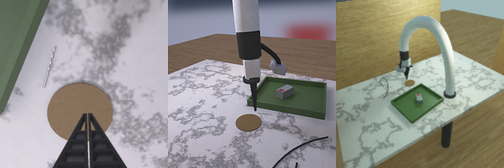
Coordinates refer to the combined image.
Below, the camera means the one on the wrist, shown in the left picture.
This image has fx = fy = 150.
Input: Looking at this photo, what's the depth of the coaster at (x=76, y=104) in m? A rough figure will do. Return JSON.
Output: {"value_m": 0.19}
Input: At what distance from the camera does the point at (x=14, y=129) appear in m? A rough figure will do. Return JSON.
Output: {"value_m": 0.20}
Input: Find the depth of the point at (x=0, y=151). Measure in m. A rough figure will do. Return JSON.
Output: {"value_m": 0.21}
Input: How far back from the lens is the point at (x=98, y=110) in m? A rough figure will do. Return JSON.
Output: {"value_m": 0.19}
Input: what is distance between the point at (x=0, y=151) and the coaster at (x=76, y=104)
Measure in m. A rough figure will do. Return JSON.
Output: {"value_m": 0.14}
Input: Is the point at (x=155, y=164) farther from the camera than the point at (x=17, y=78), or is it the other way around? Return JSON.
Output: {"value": "point at (x=155, y=164)"}
